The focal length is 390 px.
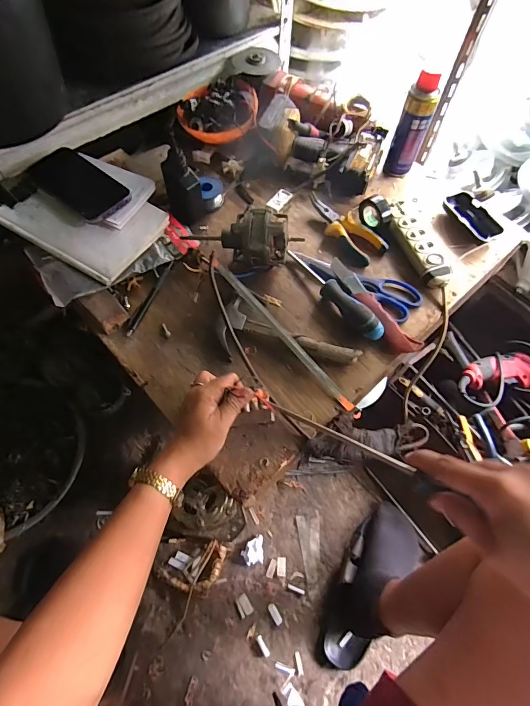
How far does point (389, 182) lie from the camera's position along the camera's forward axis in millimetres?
718

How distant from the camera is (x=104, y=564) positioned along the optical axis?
0.329 m

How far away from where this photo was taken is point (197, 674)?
0.642 m

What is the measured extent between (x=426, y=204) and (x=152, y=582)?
0.840m

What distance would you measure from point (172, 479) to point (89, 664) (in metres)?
0.154

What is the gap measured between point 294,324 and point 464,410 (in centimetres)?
42.9

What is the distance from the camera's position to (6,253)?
2.537 feet

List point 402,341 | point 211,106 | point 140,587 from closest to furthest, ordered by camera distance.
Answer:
point 140,587
point 402,341
point 211,106

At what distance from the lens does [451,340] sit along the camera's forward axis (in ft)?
2.593

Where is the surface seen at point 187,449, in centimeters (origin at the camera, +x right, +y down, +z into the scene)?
(-8.1, 10.1, 40.7)

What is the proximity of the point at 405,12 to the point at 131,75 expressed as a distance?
601mm

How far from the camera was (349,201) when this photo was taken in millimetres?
688

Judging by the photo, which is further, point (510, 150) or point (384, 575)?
point (510, 150)

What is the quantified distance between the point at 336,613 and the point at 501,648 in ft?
1.376

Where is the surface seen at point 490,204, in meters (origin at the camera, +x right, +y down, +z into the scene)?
(0.428, -0.283, 0.738)

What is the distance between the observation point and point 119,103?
0.671 metres

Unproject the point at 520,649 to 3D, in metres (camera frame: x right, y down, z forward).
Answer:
(0.207, 0.240, 0.314)

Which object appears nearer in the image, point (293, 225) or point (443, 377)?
point (293, 225)

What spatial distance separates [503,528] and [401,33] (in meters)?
0.976

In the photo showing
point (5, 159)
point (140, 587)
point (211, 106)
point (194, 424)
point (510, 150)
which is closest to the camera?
point (140, 587)

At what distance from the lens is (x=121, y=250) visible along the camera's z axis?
0.573 metres

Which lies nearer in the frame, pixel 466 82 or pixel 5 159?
pixel 5 159

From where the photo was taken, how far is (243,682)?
0.640 metres
